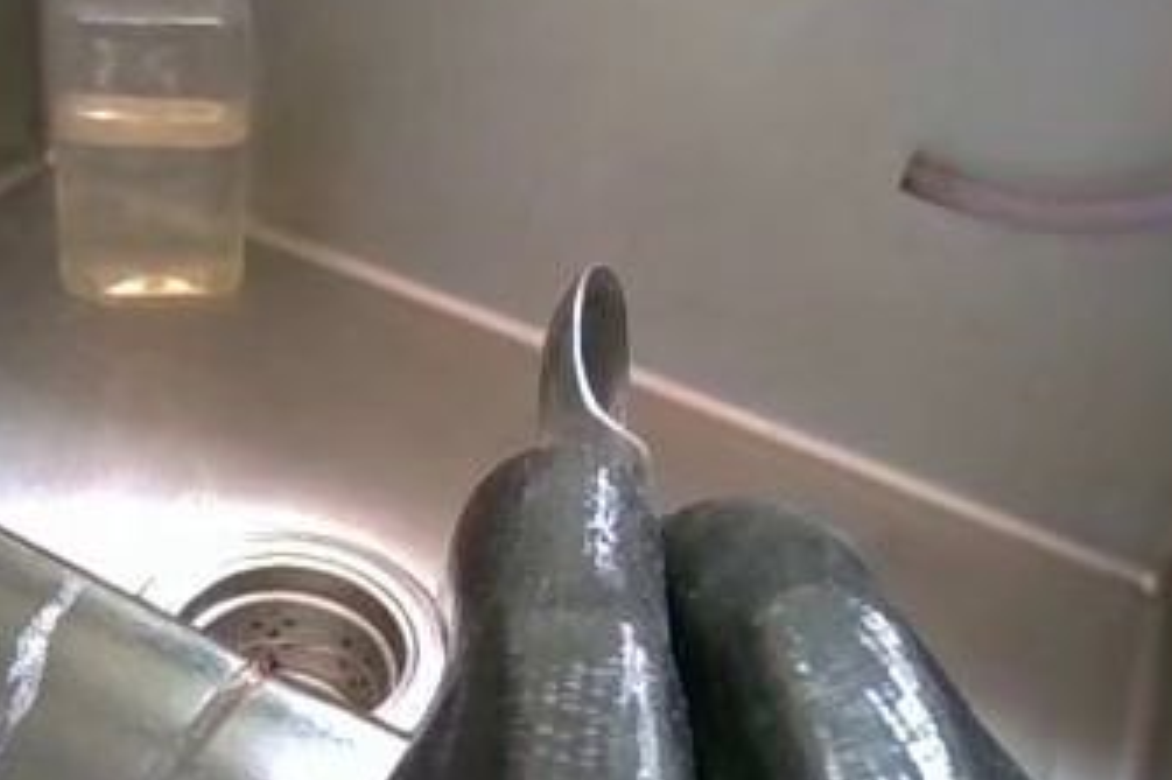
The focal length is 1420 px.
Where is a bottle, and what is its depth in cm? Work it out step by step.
Position in the image: (148, 26)
Endpoints: (50, 80), (250, 80)
Size in pixels = 250 − 50 = 200 px
Real size ≈ 7.6 cm
Distance from the camera = focal length × real size / size in pixels = 1420 × 7.6 / 200 = 54.0 cm
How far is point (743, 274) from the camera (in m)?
0.52
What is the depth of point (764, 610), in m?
0.07
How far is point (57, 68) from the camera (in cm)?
52.9
